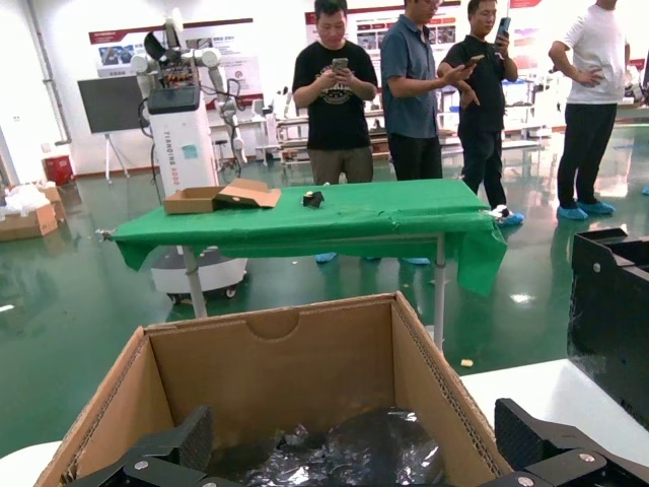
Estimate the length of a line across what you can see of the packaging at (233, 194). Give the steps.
Physical span ≈ 42.7 cm
Opposite edges: (166, 200), (280, 191)
Apparent span = √((280 - 166)² + (200 - 191)²) = 114 px
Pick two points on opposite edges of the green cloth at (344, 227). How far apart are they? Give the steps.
Physical span ≈ 118.6 cm
Opposite edges: (146, 214), (502, 239)
Apparent span = √((502 - 146)² + (239 - 214)²) = 357 px
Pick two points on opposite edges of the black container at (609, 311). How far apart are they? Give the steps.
Physical span ≈ 18.0 cm
Opposite edges: (608, 230), (608, 393)
Apparent span = 393 - 230 = 163 px
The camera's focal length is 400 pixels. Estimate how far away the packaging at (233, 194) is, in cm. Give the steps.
Depth = focal length · physical span / apparent span = 400 · 42.7 / 114 = 149.8 cm
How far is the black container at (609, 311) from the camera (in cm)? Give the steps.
Depth = focal length · physical span / apparent span = 400 · 18.0 / 163 = 44.2 cm
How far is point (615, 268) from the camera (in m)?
0.401
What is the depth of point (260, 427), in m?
0.392
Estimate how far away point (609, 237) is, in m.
0.448
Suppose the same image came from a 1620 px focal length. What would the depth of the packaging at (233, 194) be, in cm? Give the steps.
Depth = focal length · physical span / apparent span = 1620 · 42.7 / 114 = 606.8 cm
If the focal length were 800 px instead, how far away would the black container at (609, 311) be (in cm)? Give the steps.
Depth = focal length · physical span / apparent span = 800 · 18.0 / 163 = 88.3 cm
